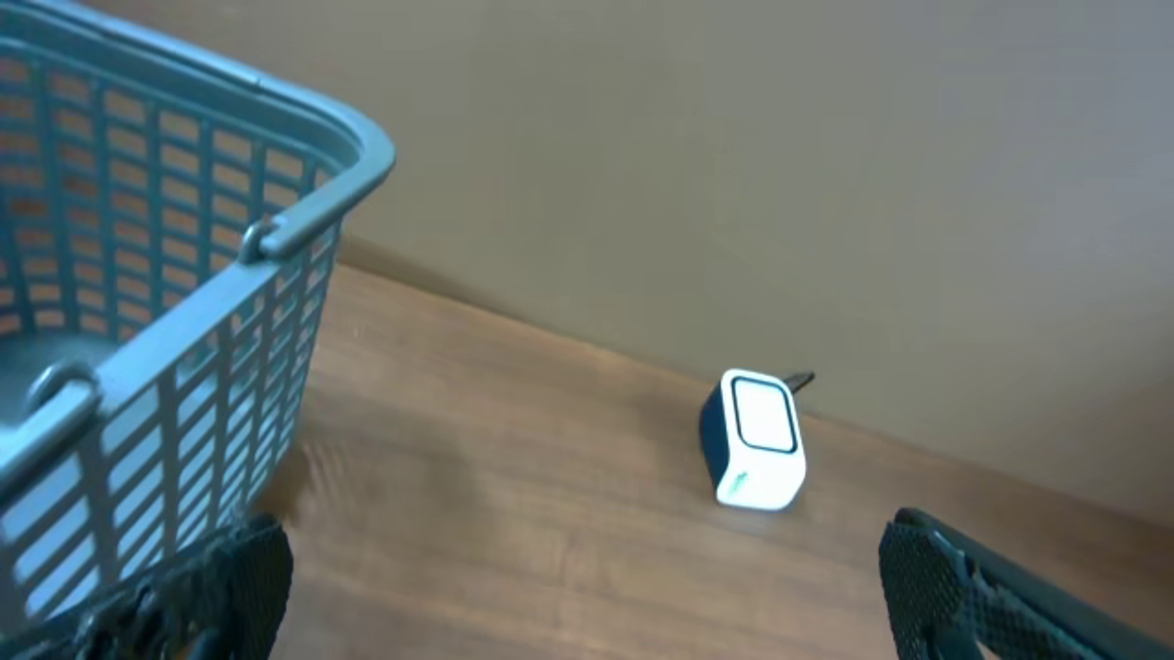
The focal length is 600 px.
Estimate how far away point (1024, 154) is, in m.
0.571
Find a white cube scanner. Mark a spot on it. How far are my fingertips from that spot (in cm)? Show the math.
Where the fingertips would meet: at (582, 541), depth ≈ 9.5 cm
White cube scanner: at (753, 440), depth ≈ 59.3 cm
Ahead = object depth - fingertip depth = 59.3 - 9.5 = 49.8 cm
Right of the fingertips ≈ 16.5 cm
Down from the fingertips ≈ 7.6 cm
Distance = √(ahead² + right² + down²) = √(49.8² + 16.5² + 7.6²) = 53.0 cm
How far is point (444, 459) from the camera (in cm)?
53.5
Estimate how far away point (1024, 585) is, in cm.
6.8
